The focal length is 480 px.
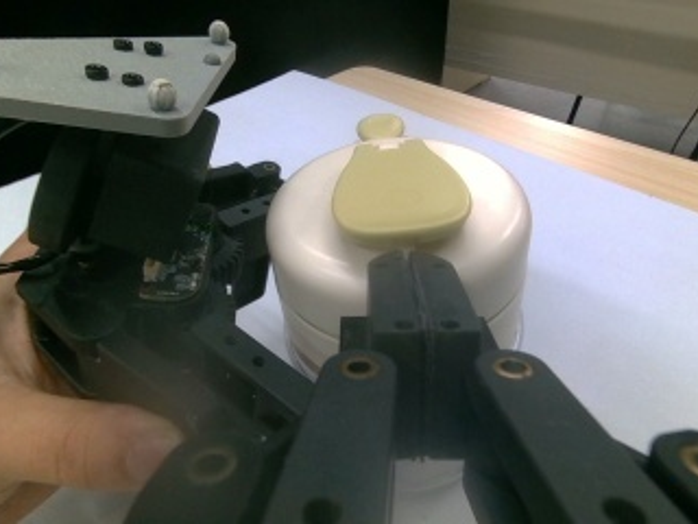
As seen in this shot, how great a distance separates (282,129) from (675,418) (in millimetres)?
363

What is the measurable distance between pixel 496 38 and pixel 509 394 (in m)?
1.615

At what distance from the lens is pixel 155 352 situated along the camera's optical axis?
0.118m

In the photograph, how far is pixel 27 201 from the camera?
388 millimetres

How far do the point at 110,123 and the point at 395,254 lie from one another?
6.2cm

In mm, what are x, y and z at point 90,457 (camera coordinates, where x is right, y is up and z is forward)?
(-59, -45, 110)

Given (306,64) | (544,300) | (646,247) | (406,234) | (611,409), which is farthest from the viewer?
(306,64)

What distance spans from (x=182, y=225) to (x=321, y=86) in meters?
0.423

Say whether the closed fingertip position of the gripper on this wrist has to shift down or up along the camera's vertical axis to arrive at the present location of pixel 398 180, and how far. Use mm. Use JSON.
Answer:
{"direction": "up", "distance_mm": 26}

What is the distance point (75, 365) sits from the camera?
128 millimetres

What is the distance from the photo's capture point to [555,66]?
137.1 centimetres

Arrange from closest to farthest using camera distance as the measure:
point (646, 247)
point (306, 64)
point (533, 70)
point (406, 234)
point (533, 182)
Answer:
1. point (406, 234)
2. point (646, 247)
3. point (533, 182)
4. point (306, 64)
5. point (533, 70)

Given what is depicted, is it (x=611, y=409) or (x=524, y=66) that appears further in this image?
(x=524, y=66)

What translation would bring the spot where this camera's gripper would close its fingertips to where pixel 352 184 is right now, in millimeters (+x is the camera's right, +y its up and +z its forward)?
(-11, 25, 0)

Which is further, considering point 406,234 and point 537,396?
point 406,234

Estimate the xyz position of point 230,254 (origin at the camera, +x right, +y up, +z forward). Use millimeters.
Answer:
(-39, 3, 159)

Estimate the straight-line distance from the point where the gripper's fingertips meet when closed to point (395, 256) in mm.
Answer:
14

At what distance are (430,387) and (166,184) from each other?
0.242 feet

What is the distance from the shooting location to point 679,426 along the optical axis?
19.2 centimetres

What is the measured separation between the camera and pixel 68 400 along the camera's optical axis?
12.0cm

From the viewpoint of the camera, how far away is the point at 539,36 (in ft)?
4.437

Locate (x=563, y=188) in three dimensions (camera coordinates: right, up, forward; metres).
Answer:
(0.149, 0.051, 0.323)

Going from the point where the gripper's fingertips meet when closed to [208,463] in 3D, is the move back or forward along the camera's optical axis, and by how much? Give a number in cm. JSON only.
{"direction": "back", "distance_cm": 5.6}

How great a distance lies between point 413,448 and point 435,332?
0.021 meters

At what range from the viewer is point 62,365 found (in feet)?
0.421

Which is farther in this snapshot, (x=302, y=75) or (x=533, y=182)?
(x=302, y=75)

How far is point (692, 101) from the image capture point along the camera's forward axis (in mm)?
1177
